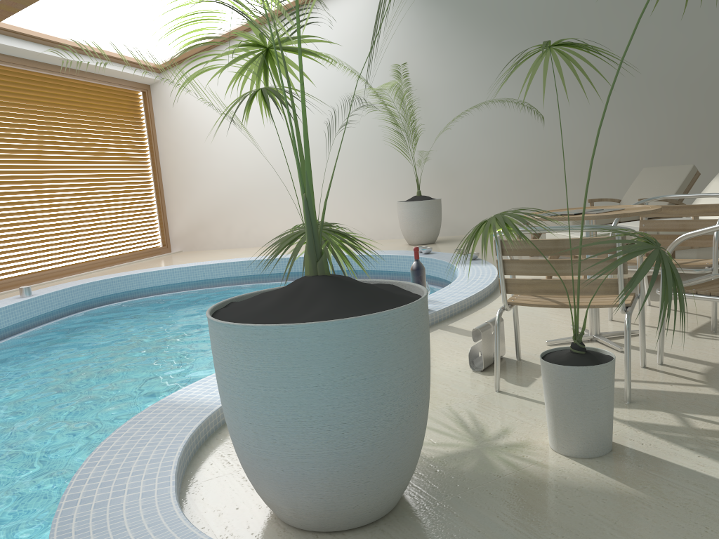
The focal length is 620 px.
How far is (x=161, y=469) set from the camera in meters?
2.10

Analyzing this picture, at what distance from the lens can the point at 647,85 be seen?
894 centimetres

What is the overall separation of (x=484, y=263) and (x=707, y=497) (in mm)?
4447

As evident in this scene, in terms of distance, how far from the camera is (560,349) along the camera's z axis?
2262mm

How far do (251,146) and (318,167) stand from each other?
4.18 feet

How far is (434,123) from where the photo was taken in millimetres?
9837

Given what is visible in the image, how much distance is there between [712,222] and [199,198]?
901 cm

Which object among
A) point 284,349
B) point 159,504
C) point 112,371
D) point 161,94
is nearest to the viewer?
point 284,349

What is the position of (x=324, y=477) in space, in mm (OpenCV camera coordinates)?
(-94, 550, 1644)

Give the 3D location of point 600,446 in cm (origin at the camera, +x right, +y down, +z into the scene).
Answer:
(81, 59, 209)

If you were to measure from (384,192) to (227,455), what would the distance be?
26.8ft

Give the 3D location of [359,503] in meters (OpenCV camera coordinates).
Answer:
(0.00, 0.64, 1.70)

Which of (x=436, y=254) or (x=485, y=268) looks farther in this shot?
(x=436, y=254)

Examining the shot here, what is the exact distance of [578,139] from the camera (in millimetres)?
9300

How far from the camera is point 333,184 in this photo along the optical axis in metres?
10.4

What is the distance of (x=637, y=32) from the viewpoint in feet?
29.1

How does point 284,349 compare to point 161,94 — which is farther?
point 161,94

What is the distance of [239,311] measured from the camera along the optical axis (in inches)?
72.5

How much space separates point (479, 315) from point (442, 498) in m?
2.49

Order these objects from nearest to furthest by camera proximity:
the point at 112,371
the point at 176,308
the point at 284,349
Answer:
the point at 284,349 → the point at 112,371 → the point at 176,308

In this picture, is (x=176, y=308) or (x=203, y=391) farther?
(x=176, y=308)

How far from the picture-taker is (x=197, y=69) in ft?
35.4

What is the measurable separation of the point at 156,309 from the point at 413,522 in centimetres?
586
